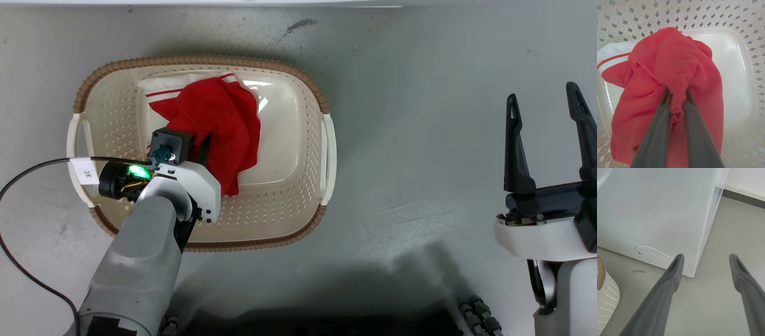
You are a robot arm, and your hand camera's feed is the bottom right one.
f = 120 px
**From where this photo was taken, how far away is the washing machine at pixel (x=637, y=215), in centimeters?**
around 21.6 cm

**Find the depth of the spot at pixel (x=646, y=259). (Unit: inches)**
around 14.8 in

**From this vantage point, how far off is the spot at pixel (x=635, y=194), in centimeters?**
around 17.9 cm

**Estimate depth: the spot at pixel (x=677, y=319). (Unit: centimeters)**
around 33.3 cm

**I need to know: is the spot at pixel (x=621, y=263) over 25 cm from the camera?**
yes

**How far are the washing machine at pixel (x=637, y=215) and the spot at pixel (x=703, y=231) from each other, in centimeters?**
around 11.8 cm

